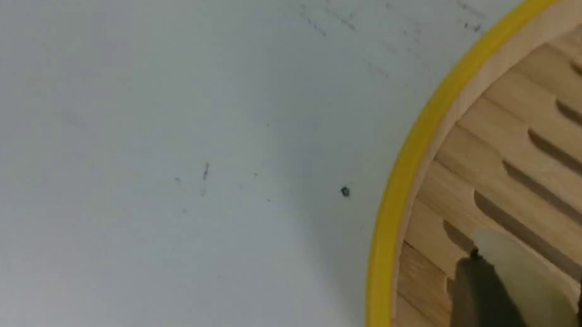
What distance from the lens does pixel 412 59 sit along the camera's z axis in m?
0.247

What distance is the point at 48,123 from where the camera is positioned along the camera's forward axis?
29.3 centimetres

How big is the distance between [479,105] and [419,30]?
0.067 m

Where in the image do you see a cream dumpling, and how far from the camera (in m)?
(529, 287), 0.125 m

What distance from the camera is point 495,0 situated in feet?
0.802

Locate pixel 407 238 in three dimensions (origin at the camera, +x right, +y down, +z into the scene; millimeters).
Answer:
(40, 26, 192)

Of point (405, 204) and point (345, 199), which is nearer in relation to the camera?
point (405, 204)

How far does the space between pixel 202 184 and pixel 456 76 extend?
12.9cm

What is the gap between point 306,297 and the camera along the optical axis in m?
0.229

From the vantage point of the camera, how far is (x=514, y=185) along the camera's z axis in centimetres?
18.9

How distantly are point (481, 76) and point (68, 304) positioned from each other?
0.201 metres

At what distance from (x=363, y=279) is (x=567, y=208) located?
0.080m

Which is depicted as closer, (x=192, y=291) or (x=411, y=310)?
(x=411, y=310)

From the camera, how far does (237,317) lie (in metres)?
0.235

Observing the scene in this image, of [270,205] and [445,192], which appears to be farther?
[270,205]

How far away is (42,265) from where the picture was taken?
10.61 inches

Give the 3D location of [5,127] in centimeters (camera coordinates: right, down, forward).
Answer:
(-14.6, -1.8, 30.0)

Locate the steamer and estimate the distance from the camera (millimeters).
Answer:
(404,178), 171 millimeters

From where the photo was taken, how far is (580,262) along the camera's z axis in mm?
177
